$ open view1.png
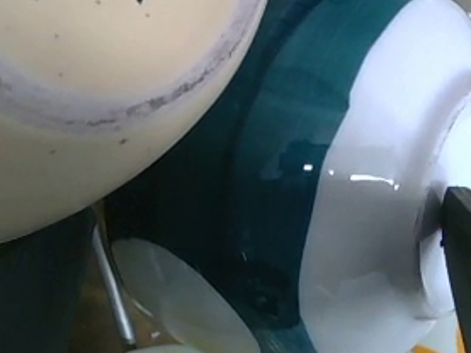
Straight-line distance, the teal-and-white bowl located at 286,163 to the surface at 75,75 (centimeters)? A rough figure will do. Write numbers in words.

seven centimetres

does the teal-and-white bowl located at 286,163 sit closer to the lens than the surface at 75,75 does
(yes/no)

no

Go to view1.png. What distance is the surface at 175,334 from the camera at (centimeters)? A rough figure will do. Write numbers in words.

sixteen centimetres

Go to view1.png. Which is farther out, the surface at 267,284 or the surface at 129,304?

the surface at 129,304

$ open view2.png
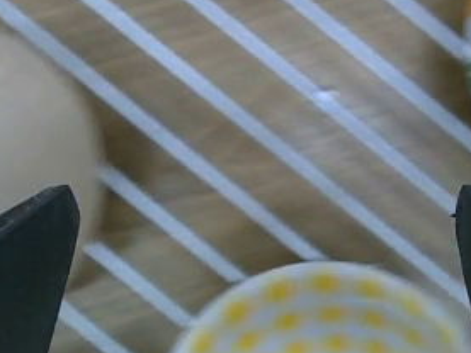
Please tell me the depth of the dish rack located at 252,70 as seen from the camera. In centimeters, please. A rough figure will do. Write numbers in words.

twenty-nine centimetres

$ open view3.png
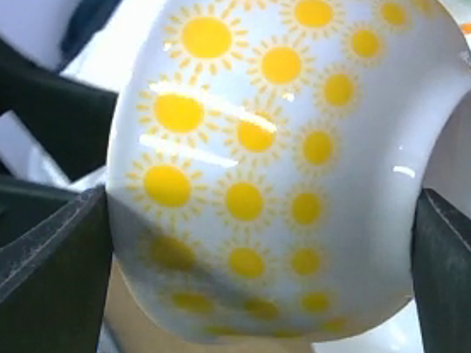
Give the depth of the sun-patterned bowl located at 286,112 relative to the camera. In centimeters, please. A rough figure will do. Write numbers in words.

thirteen centimetres

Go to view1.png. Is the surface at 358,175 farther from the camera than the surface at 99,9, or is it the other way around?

the surface at 358,175

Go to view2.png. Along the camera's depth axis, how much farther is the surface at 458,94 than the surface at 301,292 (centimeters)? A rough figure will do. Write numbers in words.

five centimetres

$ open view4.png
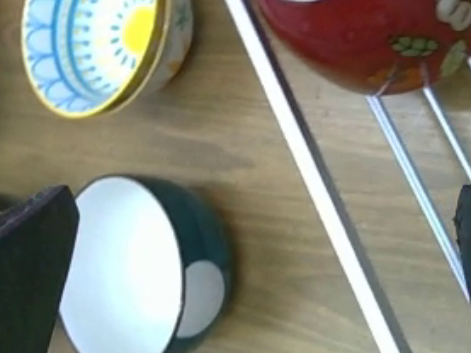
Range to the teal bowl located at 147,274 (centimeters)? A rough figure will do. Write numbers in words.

thirty-nine centimetres

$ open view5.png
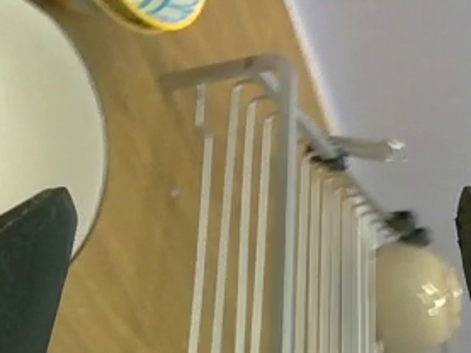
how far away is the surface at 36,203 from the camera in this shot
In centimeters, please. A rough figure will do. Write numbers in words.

fourteen centimetres

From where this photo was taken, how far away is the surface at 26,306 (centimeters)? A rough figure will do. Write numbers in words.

thirteen centimetres

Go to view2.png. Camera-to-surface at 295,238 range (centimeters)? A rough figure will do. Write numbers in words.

twenty-nine centimetres

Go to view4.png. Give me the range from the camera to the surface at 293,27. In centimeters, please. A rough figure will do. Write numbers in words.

twenty-six centimetres

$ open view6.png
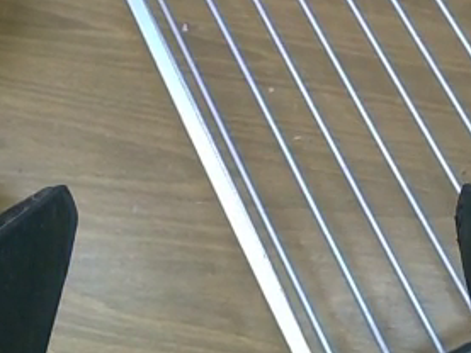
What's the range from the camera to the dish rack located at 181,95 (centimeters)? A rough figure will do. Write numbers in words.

twenty-eight centimetres

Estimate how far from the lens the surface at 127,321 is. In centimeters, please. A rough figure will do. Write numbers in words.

thirty-six centimetres

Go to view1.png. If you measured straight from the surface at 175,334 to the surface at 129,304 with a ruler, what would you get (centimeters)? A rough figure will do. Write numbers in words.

two centimetres

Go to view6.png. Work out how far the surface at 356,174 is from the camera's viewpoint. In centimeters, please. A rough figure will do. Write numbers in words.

thirty-eight centimetres

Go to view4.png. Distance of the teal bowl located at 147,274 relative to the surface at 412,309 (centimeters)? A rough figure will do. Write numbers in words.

fifteen centimetres

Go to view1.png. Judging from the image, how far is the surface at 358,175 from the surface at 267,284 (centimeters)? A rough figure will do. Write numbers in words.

three centimetres

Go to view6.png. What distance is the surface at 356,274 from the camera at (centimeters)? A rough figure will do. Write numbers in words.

thirty-six centimetres

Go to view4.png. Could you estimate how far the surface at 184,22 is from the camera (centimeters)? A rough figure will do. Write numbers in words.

forty centimetres

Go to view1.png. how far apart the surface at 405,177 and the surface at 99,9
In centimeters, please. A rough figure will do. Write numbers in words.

eight centimetres

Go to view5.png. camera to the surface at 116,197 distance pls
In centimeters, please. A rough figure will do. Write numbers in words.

thirty-nine centimetres

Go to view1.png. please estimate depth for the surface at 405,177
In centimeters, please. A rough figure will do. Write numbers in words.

thirteen centimetres

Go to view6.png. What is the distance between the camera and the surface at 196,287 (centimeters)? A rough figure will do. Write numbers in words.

thirty-six centimetres

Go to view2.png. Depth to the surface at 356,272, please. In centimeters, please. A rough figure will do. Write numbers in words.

twenty-four centimetres

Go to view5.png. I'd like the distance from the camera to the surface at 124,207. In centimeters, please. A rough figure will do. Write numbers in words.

thirty-nine centimetres

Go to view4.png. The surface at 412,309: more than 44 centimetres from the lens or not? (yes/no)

no

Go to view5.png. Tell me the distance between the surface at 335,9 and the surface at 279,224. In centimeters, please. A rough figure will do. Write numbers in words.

thirty-eight centimetres

